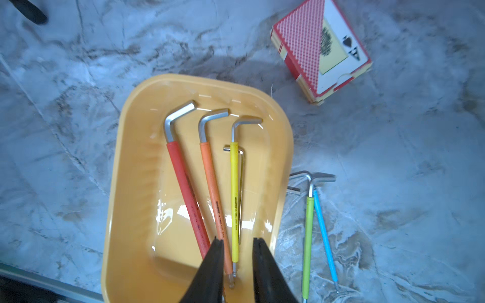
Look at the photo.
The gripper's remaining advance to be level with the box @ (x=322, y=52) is 14.4 cm.
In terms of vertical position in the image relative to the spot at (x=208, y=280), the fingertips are further up.
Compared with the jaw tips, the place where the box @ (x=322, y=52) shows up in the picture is higher.
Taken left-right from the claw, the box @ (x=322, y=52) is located 8.7 cm right.
